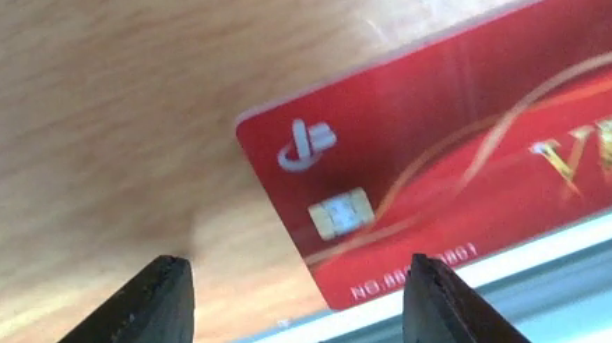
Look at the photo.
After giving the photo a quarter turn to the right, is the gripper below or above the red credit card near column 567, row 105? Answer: above
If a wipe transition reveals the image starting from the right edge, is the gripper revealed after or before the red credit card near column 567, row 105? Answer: after
